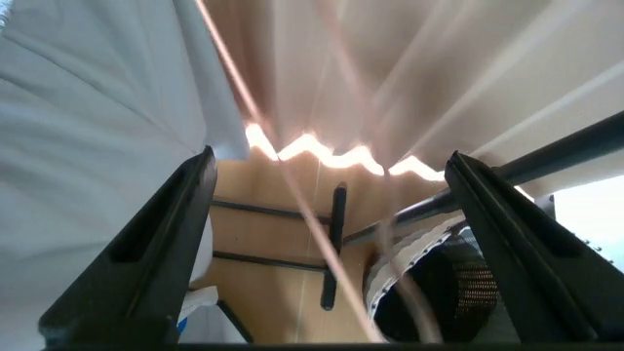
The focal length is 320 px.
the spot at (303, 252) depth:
100.1 centimeters.
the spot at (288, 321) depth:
95.4 centimeters.
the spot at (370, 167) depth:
108.3 centimeters.
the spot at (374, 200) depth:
106.4 centimeters.
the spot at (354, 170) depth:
107.2 centimeters.
